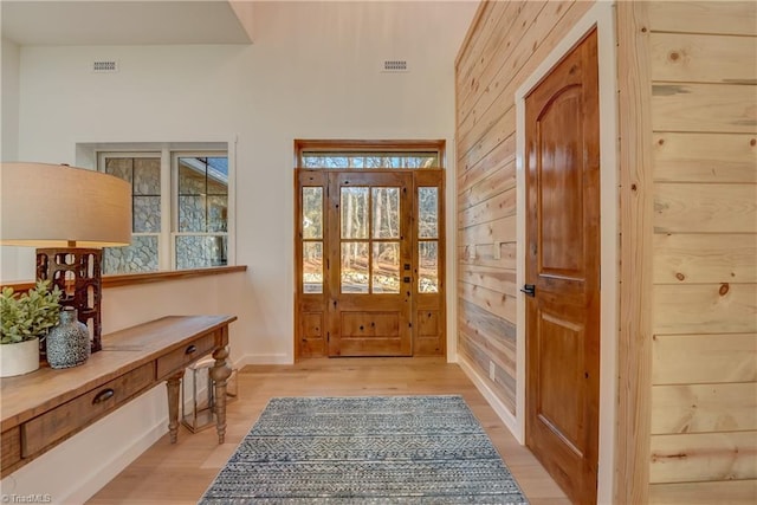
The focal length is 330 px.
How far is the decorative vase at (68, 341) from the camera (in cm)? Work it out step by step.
Edge pixels: (68, 306), (68, 368)
Physical size ≈ 20.8 cm
Size in the image = 368 − 306 = 62 px
Distance from the camera = focal length × physical size ÷ size in the image = 330 × 20.8 ÷ 62 = 110.7 cm
